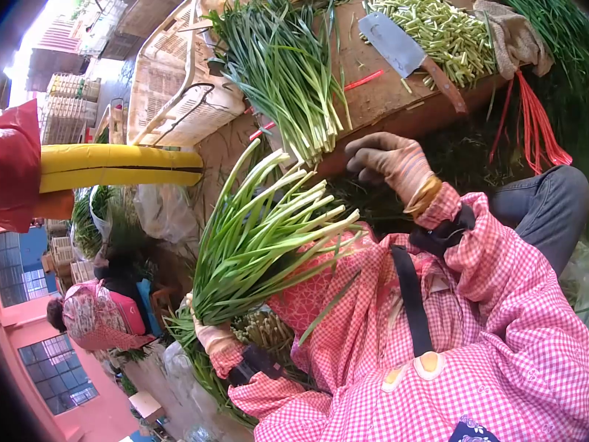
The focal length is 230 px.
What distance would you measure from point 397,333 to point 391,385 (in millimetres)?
105

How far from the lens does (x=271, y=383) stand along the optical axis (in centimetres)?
29.5

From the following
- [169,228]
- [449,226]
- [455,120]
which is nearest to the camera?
[449,226]

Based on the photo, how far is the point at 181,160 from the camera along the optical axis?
2.872ft

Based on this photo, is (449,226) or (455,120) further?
(455,120)

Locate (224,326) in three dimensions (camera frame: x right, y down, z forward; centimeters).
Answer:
(-13.0, 18.9, 36.7)

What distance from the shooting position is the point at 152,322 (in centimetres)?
97.2

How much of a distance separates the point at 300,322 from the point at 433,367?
0.22 metres

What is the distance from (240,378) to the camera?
0.30 metres

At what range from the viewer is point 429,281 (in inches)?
11.06

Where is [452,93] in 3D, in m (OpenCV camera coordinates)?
(0.265, -0.221, 0.271)

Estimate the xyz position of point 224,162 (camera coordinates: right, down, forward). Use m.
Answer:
(-0.309, -0.254, 0.938)

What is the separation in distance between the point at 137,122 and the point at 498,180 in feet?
4.61

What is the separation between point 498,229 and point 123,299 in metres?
1.33

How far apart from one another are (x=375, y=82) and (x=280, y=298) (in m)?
0.42

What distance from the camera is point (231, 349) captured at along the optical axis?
12.85 inches

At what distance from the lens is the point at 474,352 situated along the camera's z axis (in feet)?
0.51

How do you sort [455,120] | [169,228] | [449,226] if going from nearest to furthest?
[449,226] → [455,120] → [169,228]

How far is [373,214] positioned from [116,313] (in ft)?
3.96

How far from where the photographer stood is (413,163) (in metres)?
0.23

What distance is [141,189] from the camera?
2.980 ft

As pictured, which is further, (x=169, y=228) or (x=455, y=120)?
(x=169, y=228)
